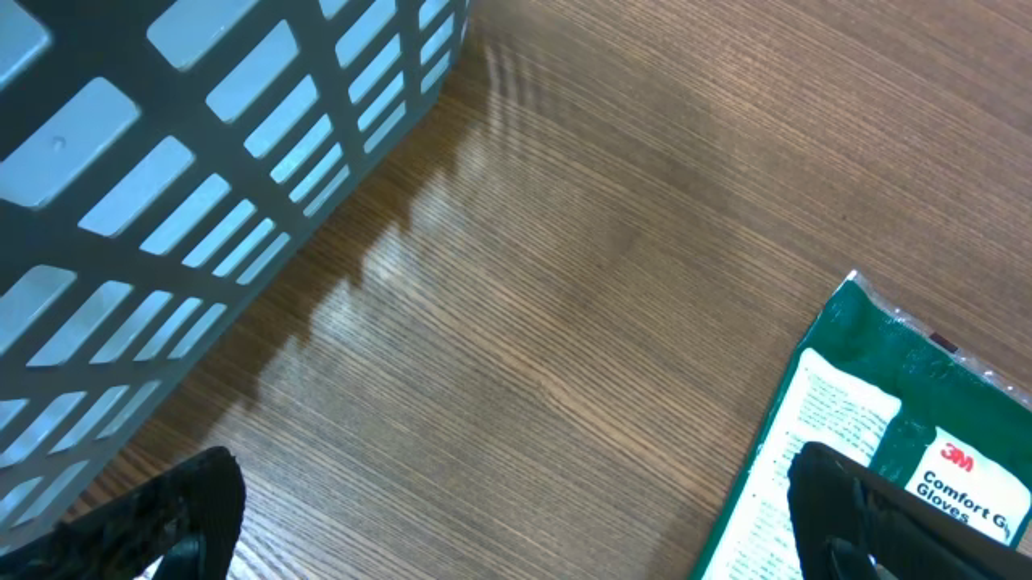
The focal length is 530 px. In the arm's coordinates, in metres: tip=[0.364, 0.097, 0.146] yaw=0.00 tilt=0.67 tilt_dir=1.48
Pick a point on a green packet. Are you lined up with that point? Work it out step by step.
Green packet: at (887, 395)
Going straight down, the gripper lands at: (491, 430)
Error right in the image: about 0.196 m
Error up in the image: about 0.018 m
Image right, in the arm's axes = (cos(yaw), sin(yaw)) = (cos(0.00), sin(0.00)) = (1.000, 0.000)
Image up, in the arm's axes = (-sin(yaw), cos(yaw)) = (0.000, 1.000)
Move = error right * image right + error up * image up = 0.196 * (1.000, 0.000) + 0.018 * (0.000, 1.000) = (0.196, 0.018) m
Target = tip + move = (0.364, 0.097) + (0.196, 0.018) = (0.560, 0.115) m
Length of the move = sqrt(0.196^2 + 0.018^2) = 0.197 m
Lined up (within 0.02 m)? 0.197 >= 0.02, so no
